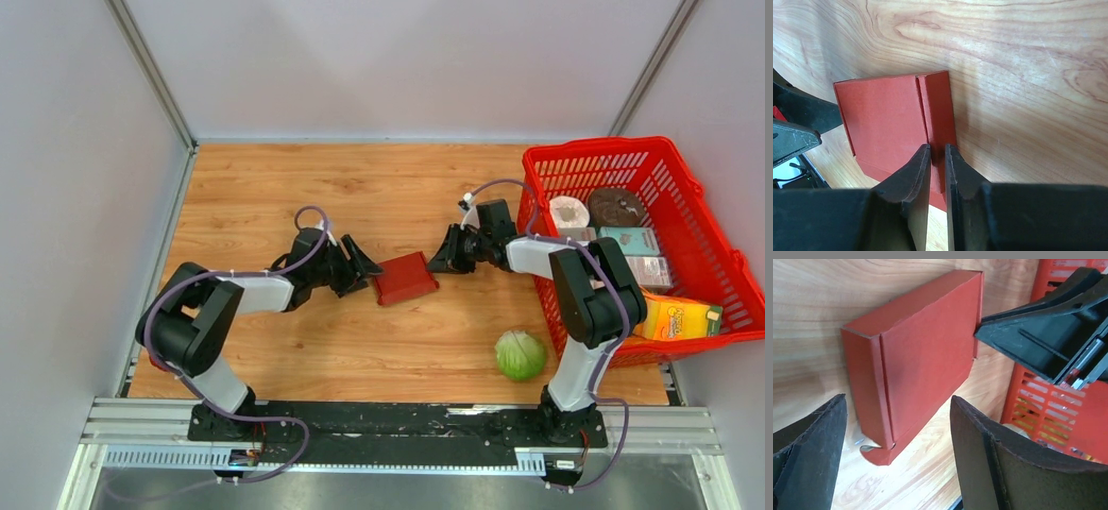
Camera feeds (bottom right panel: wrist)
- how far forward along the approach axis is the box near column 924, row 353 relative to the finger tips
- Roughly 1.4 in
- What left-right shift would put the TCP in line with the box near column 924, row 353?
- Right 0.7 in
